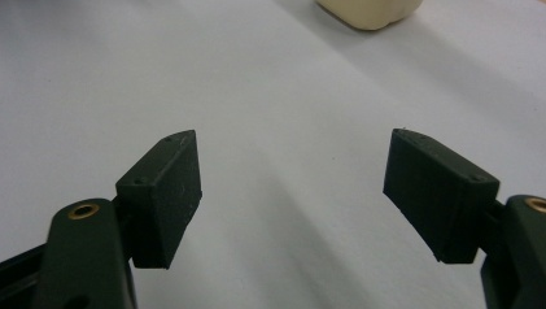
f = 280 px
Does the camera see point (135,87) from a shorter distance than point (391,251)?
no

Does the camera see point (248,288) from a shorter distance than point (499,82)?
yes

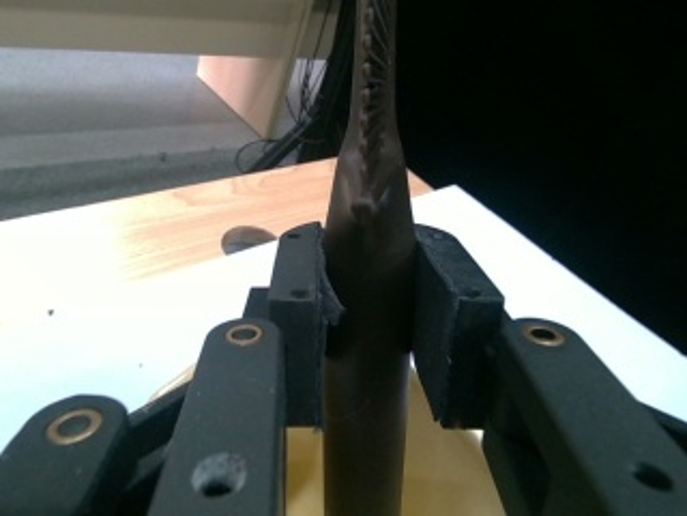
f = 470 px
Does the camera see point (383,106) from a shorter distance than point (254,383)?
no

Does the camera see point (153,220) from a shorter distance than point (286,138)?
yes

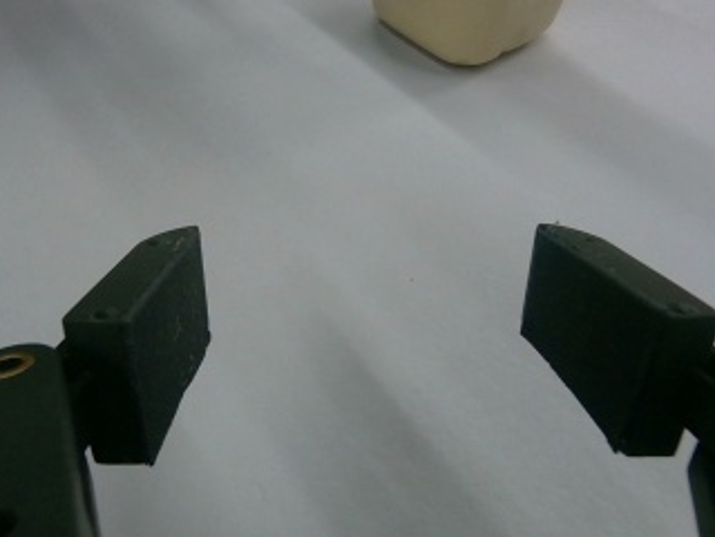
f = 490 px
Does the camera see point (153,70) from a shorter distance than point (309,509)?
no

Does the camera see point (671,256) from a shorter distance than point (237,477)?
no

